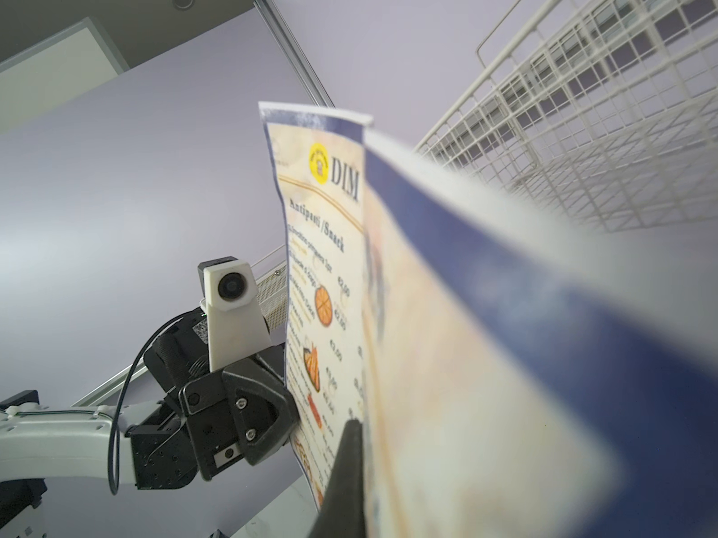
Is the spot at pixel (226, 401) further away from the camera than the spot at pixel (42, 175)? Nope.
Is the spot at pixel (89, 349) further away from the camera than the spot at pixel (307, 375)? Yep.
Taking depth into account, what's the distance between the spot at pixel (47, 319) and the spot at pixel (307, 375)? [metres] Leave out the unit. 0.800
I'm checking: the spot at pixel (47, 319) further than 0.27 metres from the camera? Yep.
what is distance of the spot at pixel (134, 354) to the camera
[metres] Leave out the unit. 0.673
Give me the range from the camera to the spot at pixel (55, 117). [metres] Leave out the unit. 0.646
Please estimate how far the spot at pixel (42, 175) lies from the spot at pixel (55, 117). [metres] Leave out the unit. 0.120
